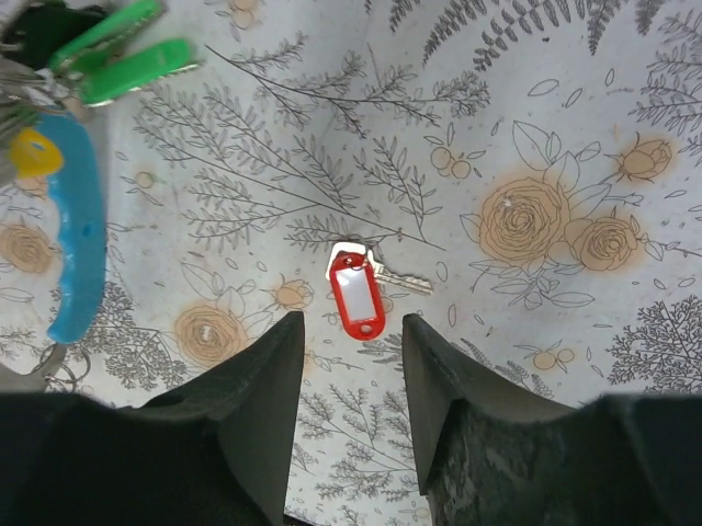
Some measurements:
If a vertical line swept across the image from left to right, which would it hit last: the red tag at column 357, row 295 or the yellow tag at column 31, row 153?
the red tag
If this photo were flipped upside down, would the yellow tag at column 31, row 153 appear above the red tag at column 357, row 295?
no
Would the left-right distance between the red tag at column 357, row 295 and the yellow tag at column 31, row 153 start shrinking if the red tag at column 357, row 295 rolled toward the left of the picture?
yes
